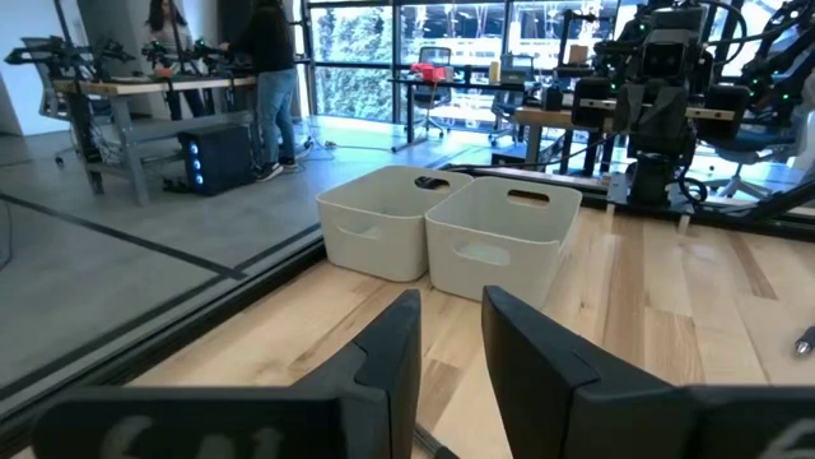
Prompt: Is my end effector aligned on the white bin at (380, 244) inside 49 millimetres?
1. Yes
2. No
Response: 2

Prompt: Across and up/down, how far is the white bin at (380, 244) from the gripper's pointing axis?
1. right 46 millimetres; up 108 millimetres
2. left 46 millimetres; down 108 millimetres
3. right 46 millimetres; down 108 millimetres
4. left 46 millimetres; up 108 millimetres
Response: 2

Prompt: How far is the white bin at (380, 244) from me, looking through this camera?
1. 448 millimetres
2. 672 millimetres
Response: 1

